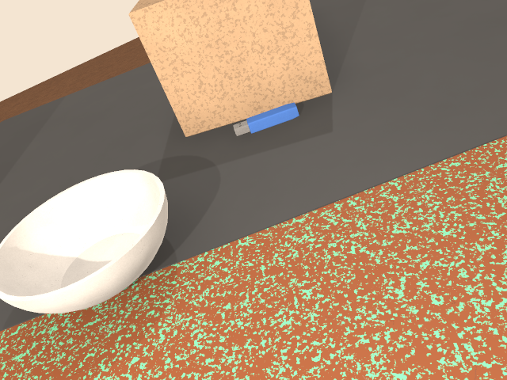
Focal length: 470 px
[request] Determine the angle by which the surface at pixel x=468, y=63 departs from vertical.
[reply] around 90 deg
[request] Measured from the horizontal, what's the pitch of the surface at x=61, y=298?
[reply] around 79 deg
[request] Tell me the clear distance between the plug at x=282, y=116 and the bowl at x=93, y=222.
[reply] around 9.8 centimeters
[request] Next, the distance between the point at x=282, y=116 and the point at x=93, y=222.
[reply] around 16.5 centimeters
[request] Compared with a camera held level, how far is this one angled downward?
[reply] around 33 deg
